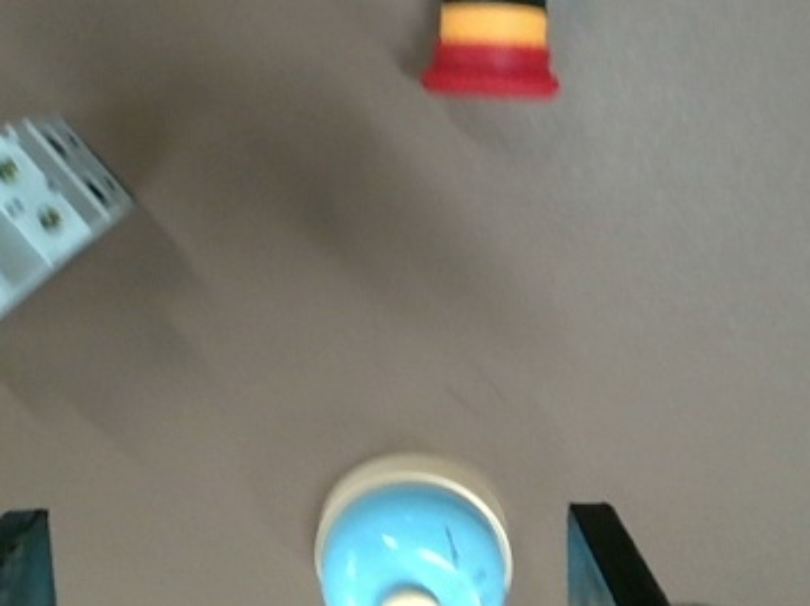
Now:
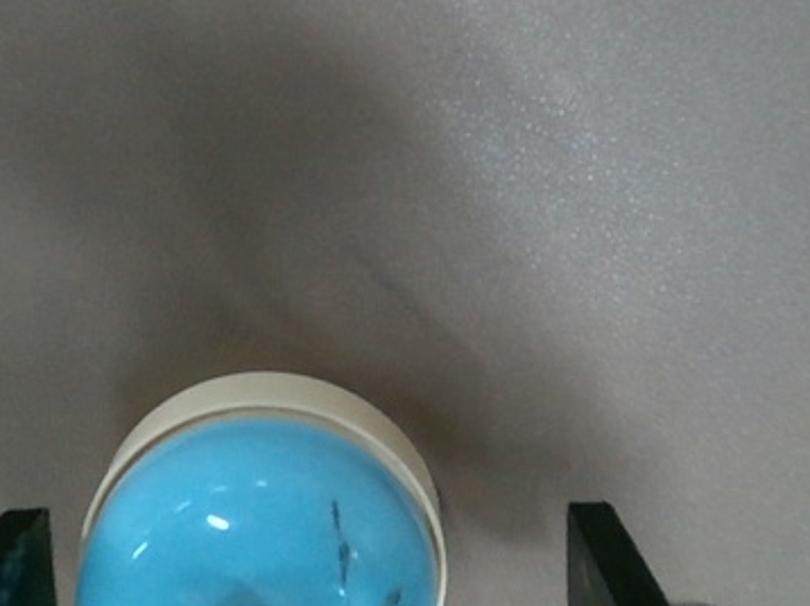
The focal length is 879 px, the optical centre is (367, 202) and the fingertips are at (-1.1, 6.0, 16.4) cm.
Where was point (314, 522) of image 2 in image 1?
[437, 538]
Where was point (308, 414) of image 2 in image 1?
[430, 482]
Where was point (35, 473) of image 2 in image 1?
[288, 518]
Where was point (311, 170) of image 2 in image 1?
[421, 346]
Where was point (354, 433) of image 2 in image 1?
[455, 491]
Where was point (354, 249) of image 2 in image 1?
[447, 386]
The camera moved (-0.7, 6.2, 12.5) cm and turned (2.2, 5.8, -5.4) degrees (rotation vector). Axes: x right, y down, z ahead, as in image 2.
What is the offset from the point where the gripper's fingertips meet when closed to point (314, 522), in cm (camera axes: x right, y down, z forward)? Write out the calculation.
Same point in image 1: (437, 538)
Lens distortion: small
With the camera's turn undone = (437, 538) rotated by (-2.2, -5.8, 5.4) degrees = (314, 578)
Shift in y = 578 - 522 = 56 px
Pixels from centre = 578 - 202 = 376 px
Depth = (focal length · move down - pixels from centre · move ahead) / shift = (879 · 6.2 - 376 · 12.5) / 56 = (5449.8 - 4700) / 56 = 749.8 / 56 = 13.4 cm
Right of the camera = (x - centre x) · depth / focal length = (314 - 367) · 13.4 / 879 = -0.8 cm
Down from the camera = (y - centre y) · depth / focal length = (522 - 202) · 13.4 / 879 = 4.9 cm
From the fingertips = (right, down, depth) - fingertips = (-0.8, 4.9, 13.4) - (-1.1, 6.0, 16.4) = (0.3, -1.1, -3.0) cm
Between the fingers? maybe
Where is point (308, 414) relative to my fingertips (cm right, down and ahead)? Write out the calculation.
Same point in image 1: (430, 482)
Lens distortion: small
With the camera's turn undone = (430, 482) rotated by (-2.2, -5.8, 5.4) degrees = (313, 520)
Shift in y = 520 - 414 = 106 px
Pixels from centre = 520 - 202 = 318 px
Depth = (focal length · move down - pixels from centre · move ahead) / shift = (879 · 6.2 - 318 · 12.5) / 106 = (5449.8 - 3975) / 106 = 1474.8 / 106 = 13.9 cm
Right of the camera = (x - centre x) · depth / focal length = (308 - 367) · 13.9 / 879 = -0.9 cm
Down from the camera = (y - centre y) · depth / focal length = (414 - 202) · 13.9 / 879 = 3.4 cm
From the fingertips = (right, down, depth) - fingertips = (-0.9, 3.4, 13.9) - (-1.1, 6.0, 16.4) = (0.2, -2.6, -2.5) cm
Between the fingers? no
